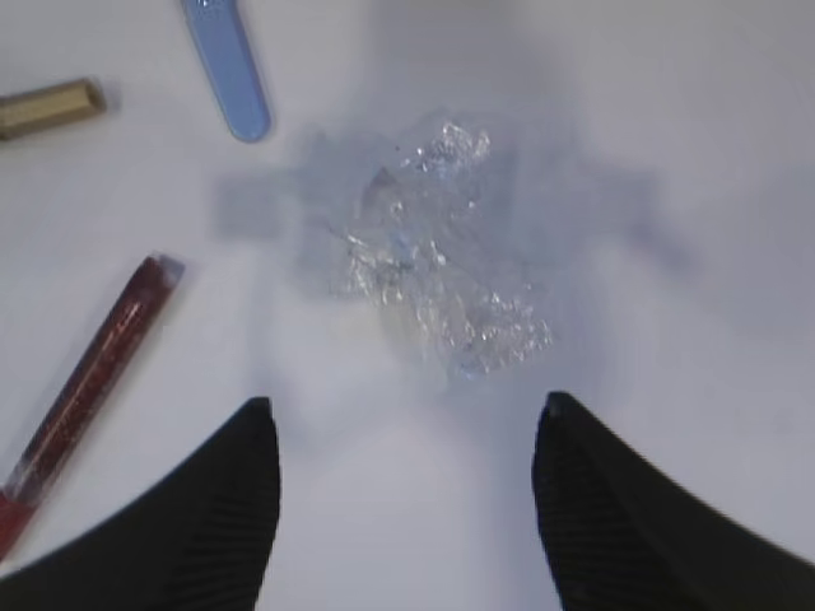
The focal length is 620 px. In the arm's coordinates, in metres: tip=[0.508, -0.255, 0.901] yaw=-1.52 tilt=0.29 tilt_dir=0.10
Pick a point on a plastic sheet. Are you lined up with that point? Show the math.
Plastic sheet: at (428, 267)
Where the gripper would land: (403, 306)
Error right in the image ≈ 0.010 m
Error up in the image ≈ 0.015 m
Image right, in the arm's axes = (cos(yaw), sin(yaw)) = (cos(-1.52), sin(-1.52)) = (0.051, -0.999)
Image up, in the arm's axes = (-sin(yaw), cos(yaw)) = (0.999, 0.051)
Move = error right × image right + error up × image up = 0.010 × (0.051, -0.999) + 0.015 × (0.999, 0.051) = (0.015, -0.009) m
Target = tip + move = (0.508, -0.255) + (0.015, -0.009) = (0.523, -0.264) m
Length of the move = √(0.015² + (-0.009)²) = 0.017 m
Lined up (within 0.02 m)? 0.017 < 0.02, so yes
